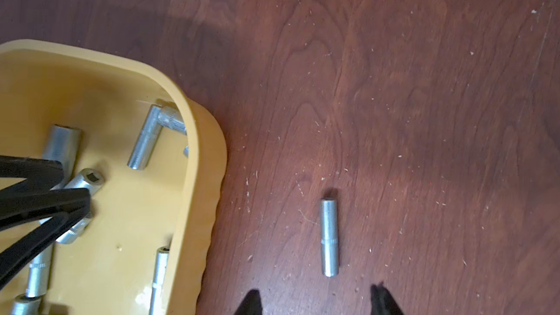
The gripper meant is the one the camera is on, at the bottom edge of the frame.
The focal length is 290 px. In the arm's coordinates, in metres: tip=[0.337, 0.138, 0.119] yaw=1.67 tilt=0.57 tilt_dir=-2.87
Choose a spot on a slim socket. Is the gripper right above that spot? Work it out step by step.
Slim socket: pixel (330, 237)
Spot straight below the gripper: (342, 237)
Offset right in the image ≈ -0.008 m
Offset up in the image ≈ 0.002 m
Image right, in the arm's axes = (cos(yaw), sin(yaw)) = (cos(1.67), sin(1.67)) = (-0.099, 0.995)
Image up, in the arm's axes = (-sin(yaw), cos(yaw)) = (-0.995, -0.099)
Move = offset right * image right + offset up * image up = -0.008 * (-0.099, 0.995) + 0.002 * (-0.995, -0.099) = (-0.001, -0.008) m
Goal = tip + move = (0.337, 0.138) + (-0.001, -0.008) = (0.336, 0.130) m
Length of the move = sqrt((-0.001)^2 + (-0.008)^2) = 0.008 m
Lined up (within 0.02 m)? 0.008 < 0.02, so yes
